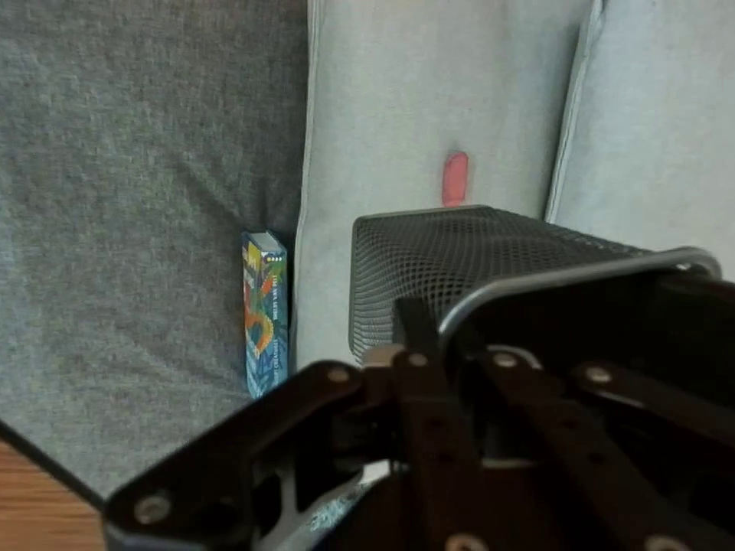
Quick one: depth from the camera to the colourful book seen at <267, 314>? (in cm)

From where the picture was taken, the colourful book seen at <267, 314> is about 69.1cm away.

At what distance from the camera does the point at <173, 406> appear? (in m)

The camera sees the point at <173, 406> at a depth of 0.848m.

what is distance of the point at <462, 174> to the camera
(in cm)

Along the camera's viewing axis, the point at <462, 174> is 58.1cm out.

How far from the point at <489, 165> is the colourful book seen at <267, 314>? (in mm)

The Euclidean distance from the colourful book seen at <267, 314> to the point at <489, 165> measures 314mm.

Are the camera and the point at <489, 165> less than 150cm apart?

yes

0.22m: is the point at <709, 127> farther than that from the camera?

yes

